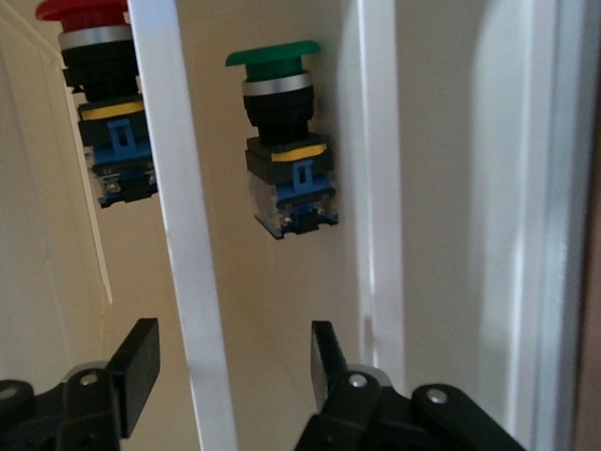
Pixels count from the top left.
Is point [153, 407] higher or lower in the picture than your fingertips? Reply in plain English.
Point [153, 407] is lower in the picture.

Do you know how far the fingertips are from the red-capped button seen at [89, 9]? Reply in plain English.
13.9cm in a straight line.

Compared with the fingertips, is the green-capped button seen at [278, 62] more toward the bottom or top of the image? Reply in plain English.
The green-capped button seen at [278, 62] is closer to the top edge than the fingertips.

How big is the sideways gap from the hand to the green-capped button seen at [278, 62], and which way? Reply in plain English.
1.8cm to the right or so.

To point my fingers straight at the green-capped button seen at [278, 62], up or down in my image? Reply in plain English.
Move the hand up.

